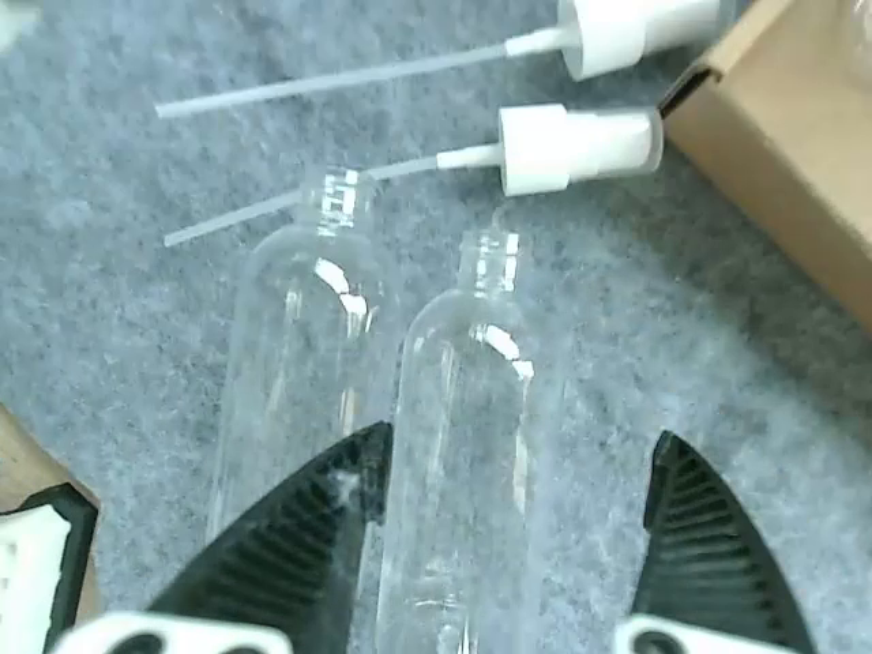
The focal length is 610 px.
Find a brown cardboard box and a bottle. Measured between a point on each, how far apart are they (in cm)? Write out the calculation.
Brown cardboard box: at (792, 94), depth ≈ 16.7 cm
Bottle: at (314, 341), depth ≈ 17.4 cm
Offset across the image ≈ 14.8 cm
Depth offset = 17.4 − 16.7 = 0.7 cm
Distance = √(offset across the image² + depth offset²) = √(14.8² + 0.7²) = 14.8 cm
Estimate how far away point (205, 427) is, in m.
0.181
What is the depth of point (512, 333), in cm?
17.5
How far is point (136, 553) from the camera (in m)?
0.184
